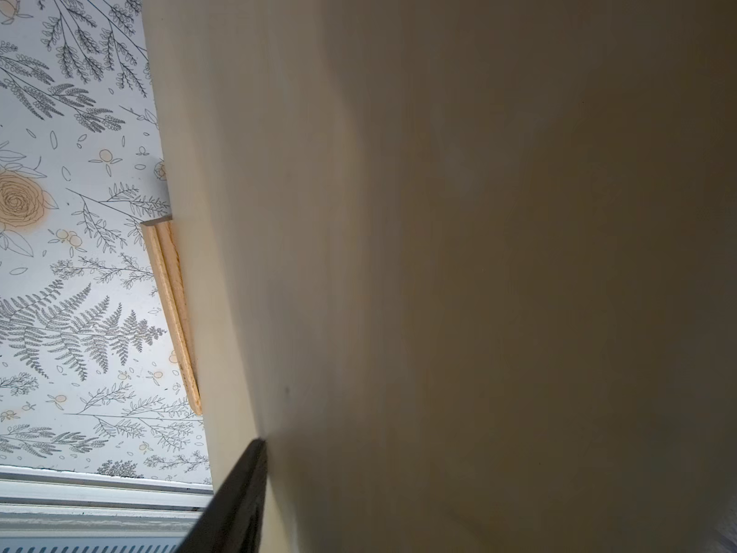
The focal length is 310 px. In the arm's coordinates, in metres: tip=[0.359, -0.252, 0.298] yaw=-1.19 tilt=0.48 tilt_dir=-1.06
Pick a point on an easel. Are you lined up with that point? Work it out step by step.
Easel: pixel (172, 311)
Spot straight below the gripper: (208, 225)
Gap right in the image ≈ -0.047 m
Gap up in the image ≈ -0.052 m
Image right, in the arm's axes = (cos(yaw), sin(yaw)) = (cos(-1.19), sin(-1.19)) = (0.372, -0.928)
Image up, in the arm's axes = (-sin(yaw), cos(yaw)) = (0.928, 0.372)
Move = gap right × image right + gap up × image up = -0.047 × (0.372, -0.928) + (-0.052) × (0.928, 0.372) = (-0.066, 0.024) m
Goal = tip + move = (0.359, -0.252) + (-0.066, 0.024) = (0.293, -0.228) m
Length of the move = √((-0.066)² + 0.024²) = 0.070 m
Lined up (within 0.02 m)? 0.070 ≥ 0.02, so no
